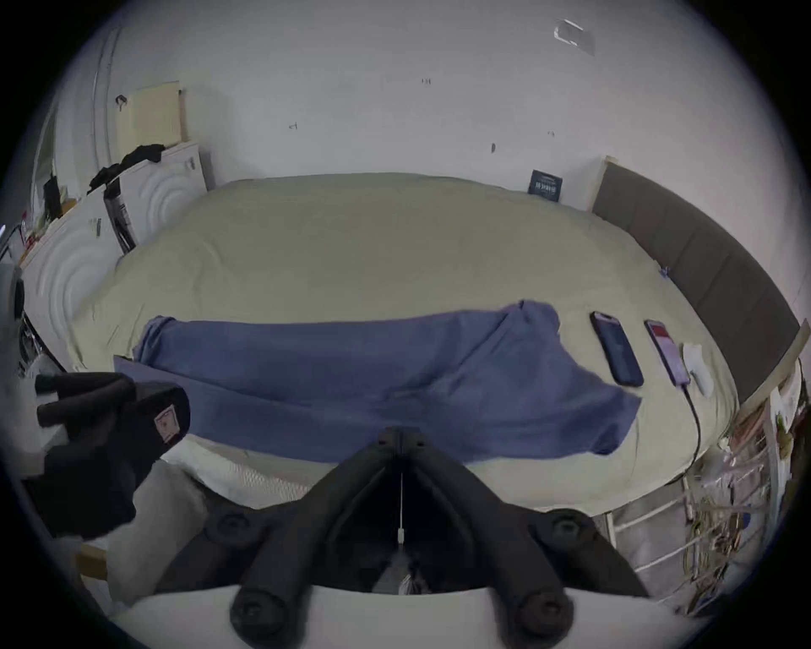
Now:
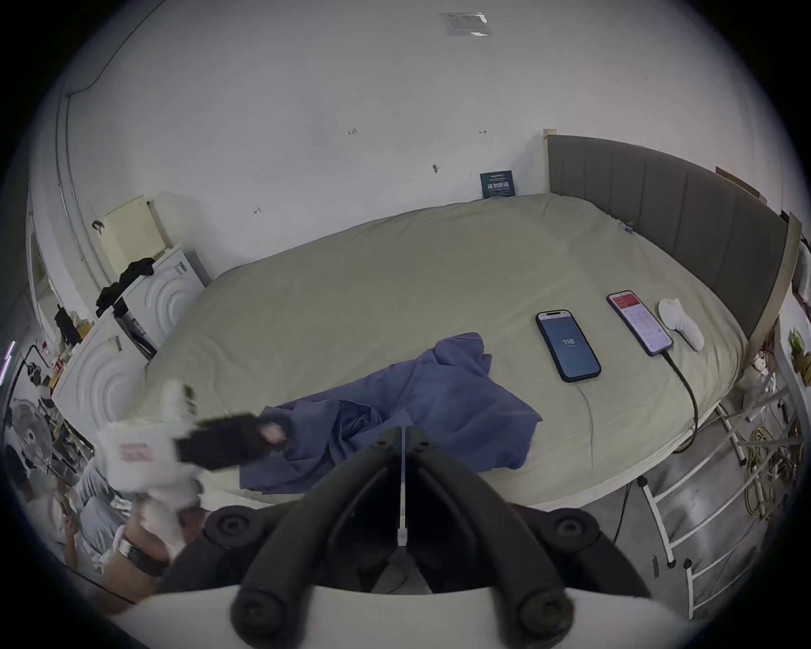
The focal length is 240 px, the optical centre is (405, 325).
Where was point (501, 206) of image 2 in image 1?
[548, 206]
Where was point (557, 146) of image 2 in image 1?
[615, 176]
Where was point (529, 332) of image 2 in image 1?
[583, 326]
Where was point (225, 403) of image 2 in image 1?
[205, 310]
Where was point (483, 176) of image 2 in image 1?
[535, 173]
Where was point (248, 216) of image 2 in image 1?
[281, 129]
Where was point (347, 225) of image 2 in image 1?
[384, 171]
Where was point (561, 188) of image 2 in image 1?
[605, 213]
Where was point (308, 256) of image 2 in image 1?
[338, 184]
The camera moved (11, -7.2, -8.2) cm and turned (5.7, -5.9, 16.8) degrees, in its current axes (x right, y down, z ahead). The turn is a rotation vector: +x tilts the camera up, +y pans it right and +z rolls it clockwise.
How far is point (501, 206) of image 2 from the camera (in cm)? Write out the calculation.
In image 1: (548, 206)
Lens distortion: too large to triangulate
Depth: about 86.8 cm
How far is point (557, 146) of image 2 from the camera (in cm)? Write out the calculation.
In image 1: (615, 176)
Lens distortion: too large to triangulate
Depth: about 74.1 cm
